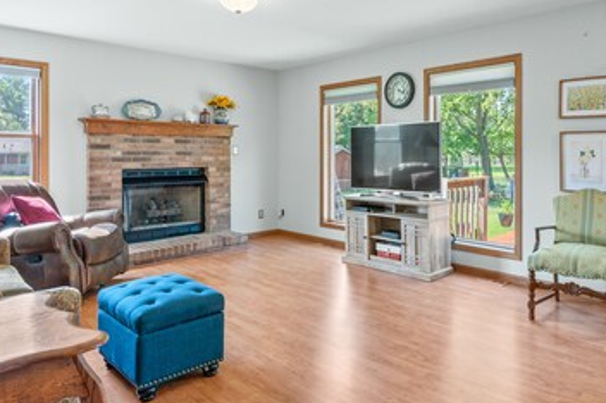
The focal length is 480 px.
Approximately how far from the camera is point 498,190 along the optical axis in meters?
4.73

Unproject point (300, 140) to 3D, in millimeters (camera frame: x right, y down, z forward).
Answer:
(2, -888, 6905)

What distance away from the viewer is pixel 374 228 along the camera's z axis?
17.3 feet

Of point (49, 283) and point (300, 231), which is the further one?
point (300, 231)

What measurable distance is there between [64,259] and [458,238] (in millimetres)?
3620

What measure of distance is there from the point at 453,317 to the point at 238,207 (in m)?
4.05

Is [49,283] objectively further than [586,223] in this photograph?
Yes

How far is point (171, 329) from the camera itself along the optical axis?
8.72 feet

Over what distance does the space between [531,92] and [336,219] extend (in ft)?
10.3

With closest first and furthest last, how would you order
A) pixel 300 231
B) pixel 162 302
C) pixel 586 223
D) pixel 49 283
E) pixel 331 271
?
pixel 162 302
pixel 586 223
pixel 49 283
pixel 331 271
pixel 300 231

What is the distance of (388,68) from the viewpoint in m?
5.51

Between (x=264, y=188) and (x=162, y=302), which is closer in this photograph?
(x=162, y=302)

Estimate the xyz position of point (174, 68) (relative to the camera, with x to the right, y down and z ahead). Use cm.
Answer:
(-158, -171, 630)

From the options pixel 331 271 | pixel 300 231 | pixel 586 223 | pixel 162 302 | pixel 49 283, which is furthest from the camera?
pixel 300 231

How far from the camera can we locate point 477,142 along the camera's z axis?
483 centimetres

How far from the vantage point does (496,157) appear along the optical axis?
4.67 meters

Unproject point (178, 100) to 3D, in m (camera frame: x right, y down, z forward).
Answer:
(-1.55, -1.31, 6.36)

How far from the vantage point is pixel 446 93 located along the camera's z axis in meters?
4.95

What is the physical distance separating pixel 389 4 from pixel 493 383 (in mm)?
3017

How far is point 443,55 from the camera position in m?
4.91

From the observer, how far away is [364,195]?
5357 millimetres

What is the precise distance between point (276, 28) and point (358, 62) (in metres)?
1.43

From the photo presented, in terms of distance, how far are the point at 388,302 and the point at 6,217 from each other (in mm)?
3242
